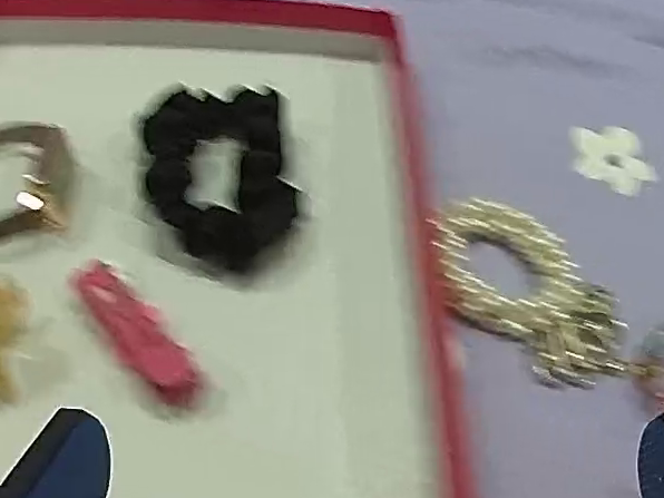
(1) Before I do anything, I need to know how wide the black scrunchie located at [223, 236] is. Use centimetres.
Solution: Best guess: 5.0 cm.
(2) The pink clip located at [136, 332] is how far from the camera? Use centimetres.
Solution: Around 20.5 cm.
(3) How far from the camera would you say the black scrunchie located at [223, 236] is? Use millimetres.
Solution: That's 227 mm.
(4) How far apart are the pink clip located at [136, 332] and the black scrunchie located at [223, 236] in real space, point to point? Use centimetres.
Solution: Just about 4.4 cm.
